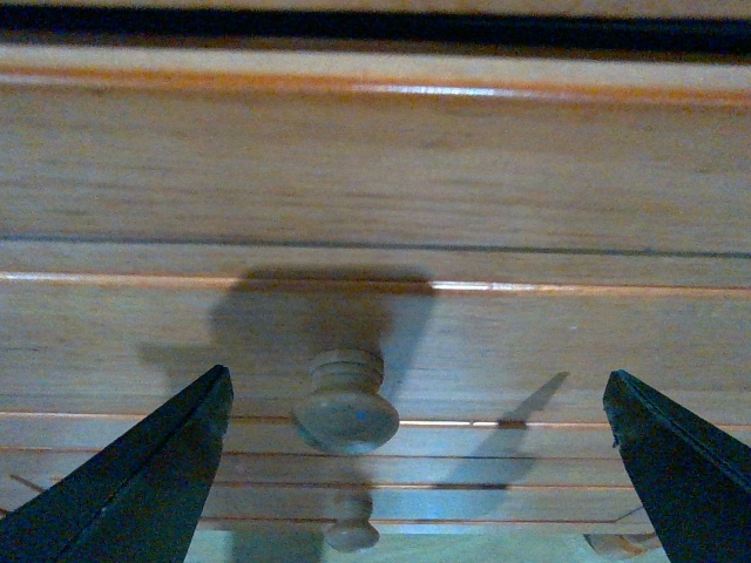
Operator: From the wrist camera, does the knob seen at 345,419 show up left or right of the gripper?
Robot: left
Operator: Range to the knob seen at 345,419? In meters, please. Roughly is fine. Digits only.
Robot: 0.10
